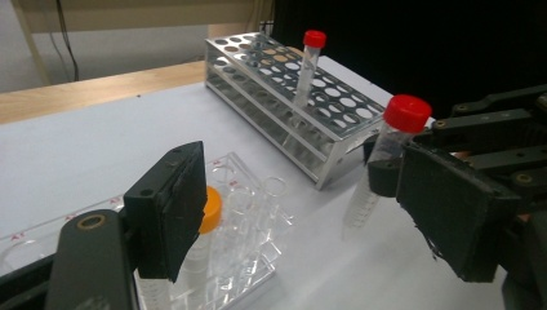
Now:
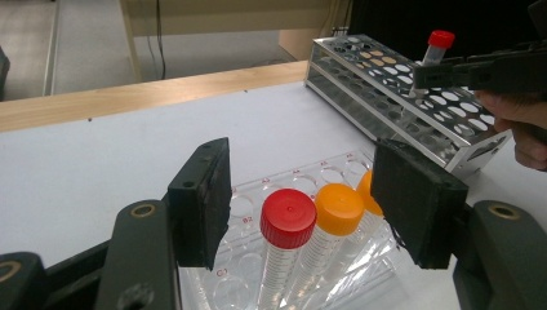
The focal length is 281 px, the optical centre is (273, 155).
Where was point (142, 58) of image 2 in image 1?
[48, 58]
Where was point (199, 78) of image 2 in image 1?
[88, 83]
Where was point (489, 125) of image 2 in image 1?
[362, 119]
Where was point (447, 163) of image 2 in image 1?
[327, 158]
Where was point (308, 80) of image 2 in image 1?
[208, 81]
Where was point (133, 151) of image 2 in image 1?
out of view
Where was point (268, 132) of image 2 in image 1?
[159, 139]
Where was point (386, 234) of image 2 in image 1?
[239, 242]
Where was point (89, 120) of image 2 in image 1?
out of view
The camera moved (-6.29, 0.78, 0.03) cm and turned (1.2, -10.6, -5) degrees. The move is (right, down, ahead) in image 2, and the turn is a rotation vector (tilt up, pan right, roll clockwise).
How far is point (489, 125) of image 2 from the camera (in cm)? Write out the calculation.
Match in image 1: (362, 119)
Lens distortion: small
With the camera's turn undone = (362, 119) rotated by (-1.2, 10.6, 5) degrees = (426, 133)
Parallax in x = 426 − 489 = -63 px
Pixels from centre = 426 − 273 = 153 px
Depth = (focal length × move right − pixels from centre × move ahead) ÷ parallax = (281 × (-6.29) − 153 × 0.03) ÷ (-63) = (-1767.49 − 4.59) ÷ (-63) = -1772.08 ÷ (-63) = 28.1 cm
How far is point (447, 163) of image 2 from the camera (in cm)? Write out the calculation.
Match in image 1: (327, 158)
Lens distortion: small
With the camera's turn undone = (327, 158) rotated by (-1.2, 10.6, 5) degrees = (383, 172)
Parallax in x = 383 − 447 = -64 px
Pixels from centre = 383 − 273 = 110 px
Depth = (focal length × move right − pixels from centre × move ahead) ÷ parallax = (281 × (-6.29) − 110 × 0.03) ÷ (-64) = (-1767.49 − 3.3) ÷ (-64) = -1770.79 ÷ (-64) = 27.7 cm
